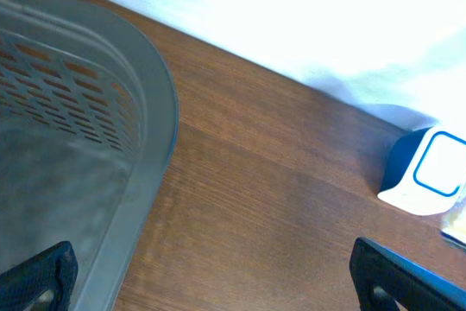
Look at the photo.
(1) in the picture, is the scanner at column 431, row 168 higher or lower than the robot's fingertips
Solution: higher
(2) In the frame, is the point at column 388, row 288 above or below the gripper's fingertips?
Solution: below
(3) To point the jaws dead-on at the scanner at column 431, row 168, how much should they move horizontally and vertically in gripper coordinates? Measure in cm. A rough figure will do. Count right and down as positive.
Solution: [+32, +12]
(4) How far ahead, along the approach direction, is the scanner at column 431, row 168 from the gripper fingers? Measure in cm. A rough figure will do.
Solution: 29
